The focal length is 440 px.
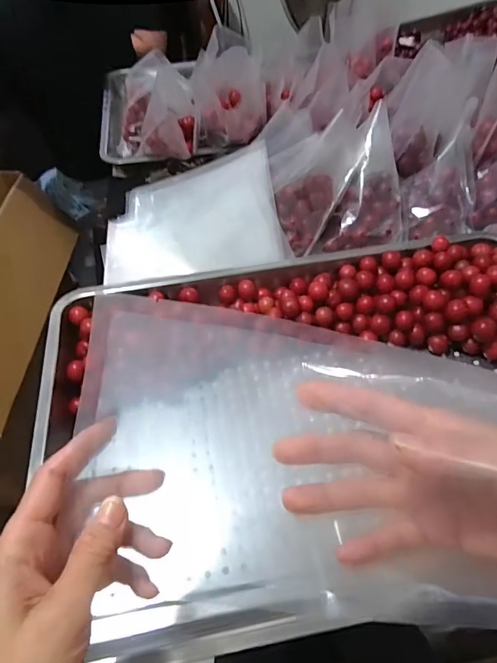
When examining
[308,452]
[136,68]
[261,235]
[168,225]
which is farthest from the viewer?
[136,68]

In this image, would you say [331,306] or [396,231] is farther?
[396,231]

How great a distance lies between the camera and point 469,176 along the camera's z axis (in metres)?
0.643

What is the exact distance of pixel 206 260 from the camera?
0.624m

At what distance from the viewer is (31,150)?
4.160ft

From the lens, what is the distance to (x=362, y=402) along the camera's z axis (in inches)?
9.27

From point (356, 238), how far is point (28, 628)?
542mm

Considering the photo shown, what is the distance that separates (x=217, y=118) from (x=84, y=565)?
67.0 centimetres

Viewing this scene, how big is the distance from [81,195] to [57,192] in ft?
0.237

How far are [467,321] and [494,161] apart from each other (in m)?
0.302

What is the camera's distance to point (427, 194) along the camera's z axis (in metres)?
0.622

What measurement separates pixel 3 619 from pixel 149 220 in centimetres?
55.7

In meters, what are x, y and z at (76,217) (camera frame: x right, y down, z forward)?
(-0.491, -0.325, 1.253)

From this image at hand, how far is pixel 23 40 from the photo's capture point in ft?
3.507

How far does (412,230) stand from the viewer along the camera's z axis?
24.42 inches

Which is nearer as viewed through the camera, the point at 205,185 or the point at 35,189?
the point at 205,185

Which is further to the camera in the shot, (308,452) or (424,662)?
(424,662)

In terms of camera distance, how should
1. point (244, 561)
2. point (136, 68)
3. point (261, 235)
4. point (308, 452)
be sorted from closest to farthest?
point (308, 452) → point (244, 561) → point (261, 235) → point (136, 68)

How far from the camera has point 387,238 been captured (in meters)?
0.603

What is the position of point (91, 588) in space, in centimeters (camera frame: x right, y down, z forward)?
(-7.4, 12.1, 20.5)

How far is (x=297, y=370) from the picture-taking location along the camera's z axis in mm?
529

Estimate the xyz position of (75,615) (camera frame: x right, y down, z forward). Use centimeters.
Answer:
(-7.8, 12.7, 19.6)

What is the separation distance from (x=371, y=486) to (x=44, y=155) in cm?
137.8
